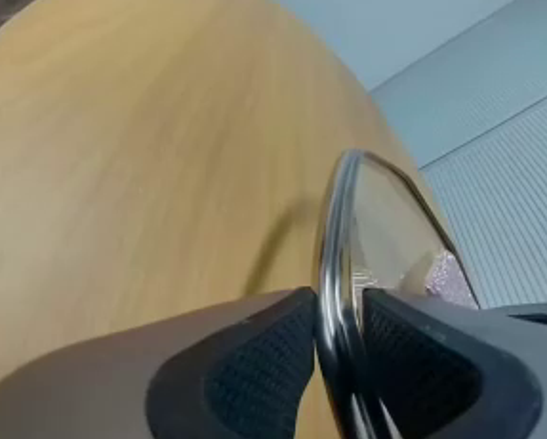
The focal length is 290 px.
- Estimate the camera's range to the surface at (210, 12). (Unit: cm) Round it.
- around 23 centimetres
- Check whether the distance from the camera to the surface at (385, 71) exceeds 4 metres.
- no
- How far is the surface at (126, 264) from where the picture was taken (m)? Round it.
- around 0.11 metres
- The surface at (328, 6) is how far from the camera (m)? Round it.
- around 1.71 metres
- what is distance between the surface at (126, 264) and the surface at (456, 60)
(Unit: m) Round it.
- around 2.04 metres
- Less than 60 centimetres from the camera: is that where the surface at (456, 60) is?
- no
